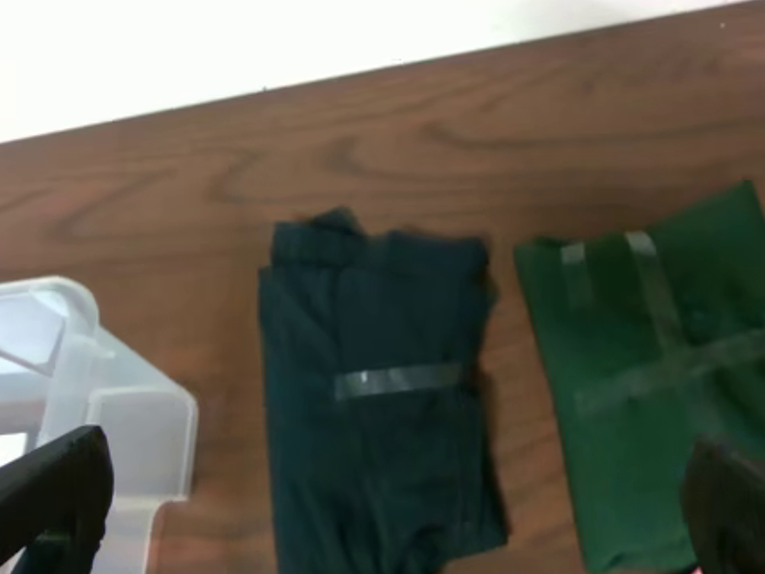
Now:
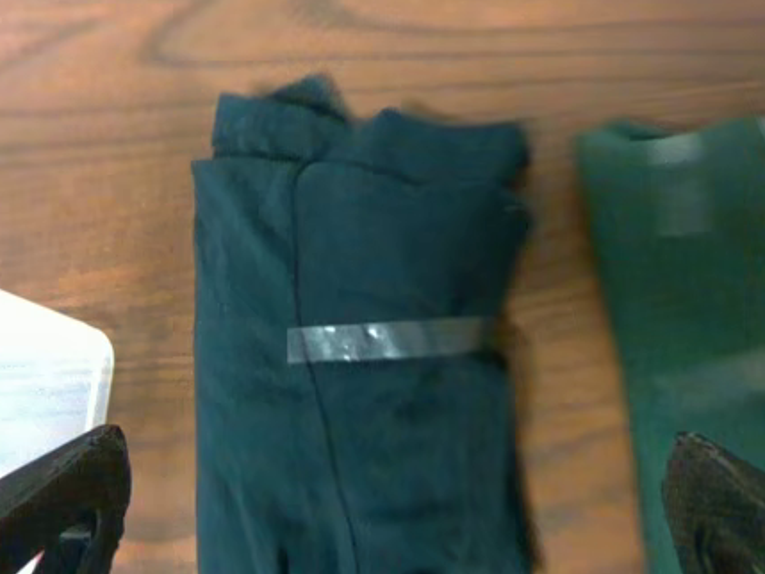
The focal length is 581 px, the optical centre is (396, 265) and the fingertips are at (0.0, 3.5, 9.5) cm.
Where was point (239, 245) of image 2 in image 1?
[297, 325]
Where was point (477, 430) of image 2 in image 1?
[462, 434]
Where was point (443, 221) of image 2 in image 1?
[433, 303]
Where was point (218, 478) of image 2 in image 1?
[289, 480]
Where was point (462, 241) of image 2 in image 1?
[446, 315]
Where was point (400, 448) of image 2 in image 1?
[413, 448]
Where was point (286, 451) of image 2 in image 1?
[336, 457]
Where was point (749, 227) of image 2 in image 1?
[618, 298]
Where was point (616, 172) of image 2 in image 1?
[541, 268]
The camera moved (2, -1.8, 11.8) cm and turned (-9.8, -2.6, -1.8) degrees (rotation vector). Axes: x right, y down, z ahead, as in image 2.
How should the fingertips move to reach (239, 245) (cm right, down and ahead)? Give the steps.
In image 1: (297, 325)
Lens distortion: small
With the camera's turn undone = (297, 325) rotated by (9.8, 2.6, 1.8) degrees = (324, 223)
Disparity in x = 324 − 239 = 85 px
Pixels from centre = 324 − 396 = -72 px
Depth = (focal length × move right − pixels from centre × move ahead) / disparity = (581 × 2 − (-72) × 11.8) / 85 = (1162 − (-849.6)) / 85 = 2011.6 / 85 = 23.7 cm
Right of the camera = (x − centre x) × depth / focal length = (239 − 396) × 23.7 / 581 = -6.4 cm
Down from the camera = (y − centre y) × depth / focal length = (245 − 265) × 23.7 / 581 = -0.8 cm
Offset = (right, down, depth) − fingertips = (-6.4, -0.8, 23.7) − (0.0, 3.5, 9.5) = (-6.4, -4.3, 14.2) cm
Between the fingers? no
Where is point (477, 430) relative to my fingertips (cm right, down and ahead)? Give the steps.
In image 1: (462, 434)
Lens distortion: small
With the camera's turn undone = (462, 434) rotated by (9.8, 2.6, 1.8) degrees = (483, 333)
Disparity in y = 333 − 430 = -97 px
Pixels from centre = 333 − 265 = 68 px
Depth = (focal length × move down − pixels from centre × move ahead) / disparity = (581 × (-1.8) − 68 × 11.8) / (-97) = (-1045.8 − 802.4) / (-97) = -1848.2 / (-97) = 19.1 cm
Right of the camera = (x − centre x) × depth / focal length = (477 − 396) × 19.1 / 581 = 2.7 cm
Down from the camera = (y − centre y) × depth / focal length = (430 − 265) × 19.1 / 581 = 5.4 cm
Offset = (right, down, depth) − fingertips = (2.7, 5.4, 19.1) − (0.0, 3.5, 9.5) = (2.7, 1.9, 9.6) cm
Between the fingers? no
